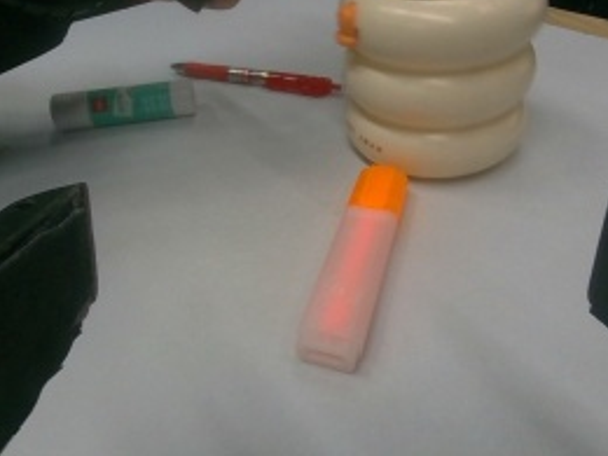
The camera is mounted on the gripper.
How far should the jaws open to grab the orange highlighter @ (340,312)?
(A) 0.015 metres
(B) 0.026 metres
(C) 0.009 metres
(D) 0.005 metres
(B)
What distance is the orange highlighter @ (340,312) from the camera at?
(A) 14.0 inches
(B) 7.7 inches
(B)
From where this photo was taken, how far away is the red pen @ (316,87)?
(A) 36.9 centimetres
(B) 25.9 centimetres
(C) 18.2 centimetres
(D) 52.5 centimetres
(A)
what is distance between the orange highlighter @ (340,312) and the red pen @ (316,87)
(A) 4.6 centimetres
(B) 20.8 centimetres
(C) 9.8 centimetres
(B)
